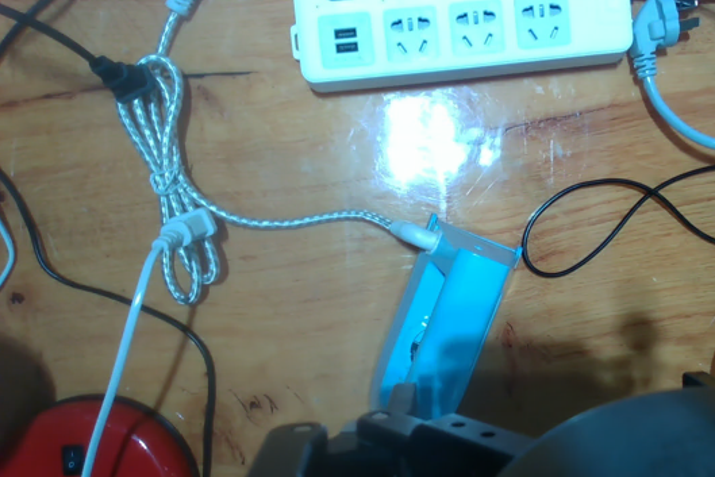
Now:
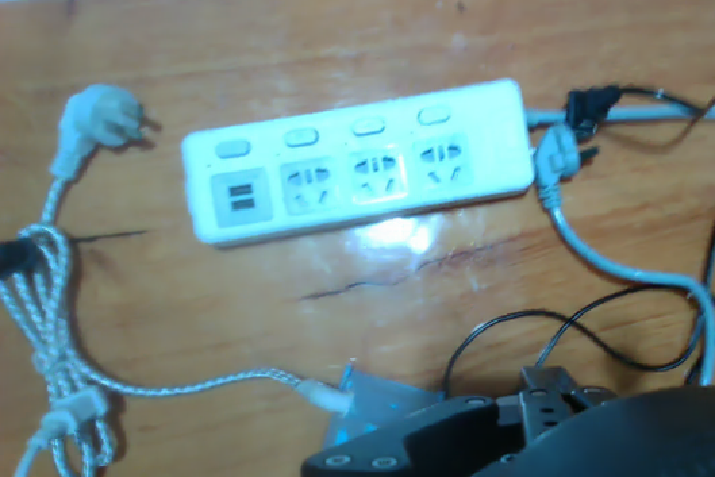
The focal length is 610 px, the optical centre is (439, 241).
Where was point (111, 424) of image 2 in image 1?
[216, 248]
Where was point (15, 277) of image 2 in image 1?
[134, 102]
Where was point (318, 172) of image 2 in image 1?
[420, 21]
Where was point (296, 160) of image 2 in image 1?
[400, 7]
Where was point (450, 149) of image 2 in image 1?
[551, 7]
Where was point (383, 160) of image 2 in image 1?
[483, 13]
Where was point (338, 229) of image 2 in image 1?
[433, 83]
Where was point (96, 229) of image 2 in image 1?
[205, 66]
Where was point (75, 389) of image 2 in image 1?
[185, 211]
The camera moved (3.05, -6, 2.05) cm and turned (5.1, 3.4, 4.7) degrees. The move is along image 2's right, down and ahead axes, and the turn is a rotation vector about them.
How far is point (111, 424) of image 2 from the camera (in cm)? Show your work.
Same point in image 1: (216, 248)
Lens distortion: small
With the camera's turn undone = (216, 248) rotated by (-5.1, -3.4, -4.7) degrees = (176, 324)
Shift in y = 324 - 424 = -100 px
Pixels from centre = 324 - 241 = 83 px
Depth = (focal length · move down - pixels from centre · move ahead) / shift = (610 · (-6) - 83 · 2.05) / (-100) = (-3660 - 170.15) / (-100) = -3830.15 / (-100) = 38.3 cm
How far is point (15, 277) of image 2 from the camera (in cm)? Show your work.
Same point in image 1: (134, 102)
Lens distortion: small
With the camera's turn undone = (134, 102) rotated by (-5.1, -3.4, -4.7) degrees = (84, 182)
Shift in y = 182 - 277 = -95 px
Pixels from centre = 182 - 241 = -59 px
Depth = (focal length · move down - pixels from centre · move ahead) / shift = (610 · (-6) - (-59) · 2.05) / (-95) = (-3660 - (-120.95)) / (-95) = -3539.05 / (-95) = 37.3 cm
